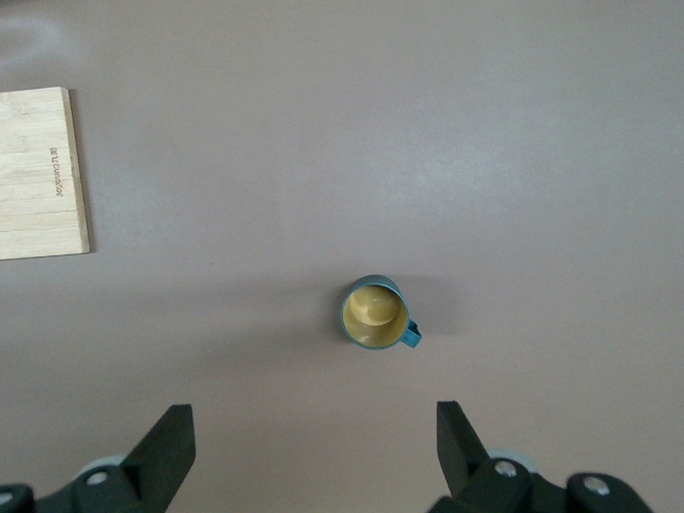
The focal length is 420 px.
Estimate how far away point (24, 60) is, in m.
0.600
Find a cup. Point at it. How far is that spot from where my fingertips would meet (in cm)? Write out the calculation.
Where the fingertips would meet: pixel (317, 408), depth ≈ 16.4 cm
Cup: pixel (376, 320), depth ≈ 59.3 cm
Forward = object depth - fingertip depth = 59.3 - 16.4 = 42.9 cm
Right of the fingertips ≈ 5.7 cm
Down from the fingertips ≈ 2.9 cm
Straight-line distance = sqrt(forward^2 + right^2 + down^2) = sqrt(42.9^2 + 5.7^2 + 2.9^2) = 43.4 cm
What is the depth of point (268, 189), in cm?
59.2
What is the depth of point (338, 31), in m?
0.564
